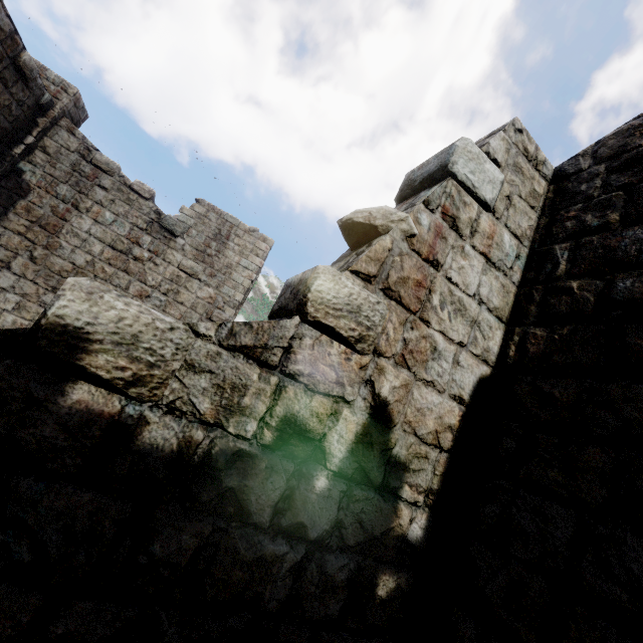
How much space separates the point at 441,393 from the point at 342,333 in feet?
3.80

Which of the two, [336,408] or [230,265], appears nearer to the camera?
[336,408]

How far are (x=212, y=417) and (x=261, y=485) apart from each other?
56cm

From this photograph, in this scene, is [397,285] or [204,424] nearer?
[204,424]

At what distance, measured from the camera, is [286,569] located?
2.12m

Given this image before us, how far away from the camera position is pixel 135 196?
397 inches

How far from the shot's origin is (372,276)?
2.56m

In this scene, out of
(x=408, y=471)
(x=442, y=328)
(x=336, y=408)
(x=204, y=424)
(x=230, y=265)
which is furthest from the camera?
(x=230, y=265)

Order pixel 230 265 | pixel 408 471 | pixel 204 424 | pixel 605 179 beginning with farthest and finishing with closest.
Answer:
1. pixel 230 265
2. pixel 605 179
3. pixel 408 471
4. pixel 204 424

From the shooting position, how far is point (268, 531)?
81.7 inches

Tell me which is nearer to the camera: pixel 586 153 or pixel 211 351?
pixel 211 351

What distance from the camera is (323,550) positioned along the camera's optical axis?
2240 mm

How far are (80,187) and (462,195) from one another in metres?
11.0

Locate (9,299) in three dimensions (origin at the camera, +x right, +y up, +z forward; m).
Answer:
(-8.32, 0.58, 8.58)

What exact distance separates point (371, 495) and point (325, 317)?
1.40 meters

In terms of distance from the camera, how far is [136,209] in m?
10.1

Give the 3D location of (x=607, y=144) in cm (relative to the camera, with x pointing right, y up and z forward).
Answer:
(302, 187, 340)

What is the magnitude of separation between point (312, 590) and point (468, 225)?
3.27 m

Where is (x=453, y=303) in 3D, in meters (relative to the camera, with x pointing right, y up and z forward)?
(1.22, 0.16, 2.96)

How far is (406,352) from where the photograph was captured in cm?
268

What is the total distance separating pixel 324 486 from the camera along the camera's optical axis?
2.27 m

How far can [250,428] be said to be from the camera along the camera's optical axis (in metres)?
2.06

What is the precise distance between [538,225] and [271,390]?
11.5 ft
